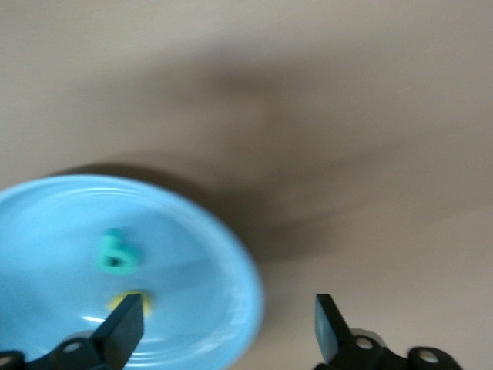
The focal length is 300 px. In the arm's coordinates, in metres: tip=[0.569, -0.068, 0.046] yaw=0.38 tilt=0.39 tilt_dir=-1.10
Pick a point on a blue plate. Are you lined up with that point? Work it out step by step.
Blue plate: pixel (223, 255)
Going straight down, the gripper lands at: (230, 258)
Gap right in the image ≈ -0.004 m
Gap up in the image ≈ 0.000 m
Image right, in the arm's axes = (cos(yaw), sin(yaw)) = (cos(0.38), sin(0.38)) = (0.929, 0.371)
Image up, in the arm's axes = (-sin(yaw), cos(yaw)) = (-0.371, 0.929)
Move = gap right * image right + gap up * image up = -0.004 * (0.929, 0.371) + 0.000 * (-0.371, 0.929) = (-0.004, -0.001) m
New position = tip + move = (0.569, -0.068) + (-0.004, -0.001) = (0.565, -0.069) m
Length of the move = sqrt((-0.004)^2 + (-0.001)^2) = 0.004 m
Lined up (within 0.02 m)? 0.004 < 0.02, so yes
